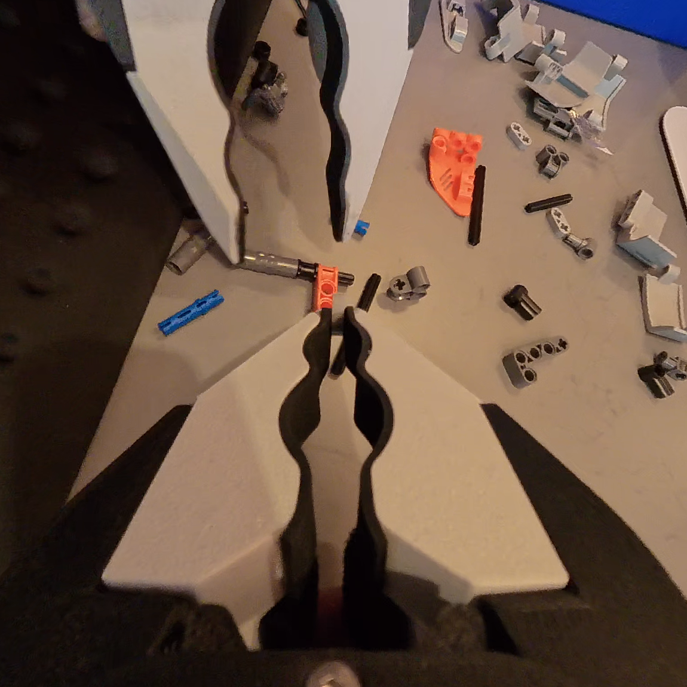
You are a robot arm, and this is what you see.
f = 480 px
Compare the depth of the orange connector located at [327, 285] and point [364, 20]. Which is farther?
orange connector located at [327, 285]

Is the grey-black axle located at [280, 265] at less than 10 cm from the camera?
no

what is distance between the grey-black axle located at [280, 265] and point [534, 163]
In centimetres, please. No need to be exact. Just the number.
16

